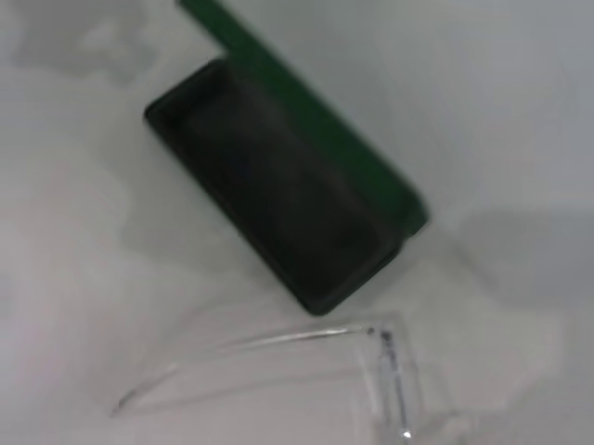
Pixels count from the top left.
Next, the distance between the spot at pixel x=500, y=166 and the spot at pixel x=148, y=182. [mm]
207 millimetres
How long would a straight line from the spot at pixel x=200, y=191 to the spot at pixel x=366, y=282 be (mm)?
112 millimetres
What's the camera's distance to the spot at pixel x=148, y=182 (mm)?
338 millimetres
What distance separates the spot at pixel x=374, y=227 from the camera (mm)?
315 millimetres
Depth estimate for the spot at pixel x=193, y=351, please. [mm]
302 millimetres
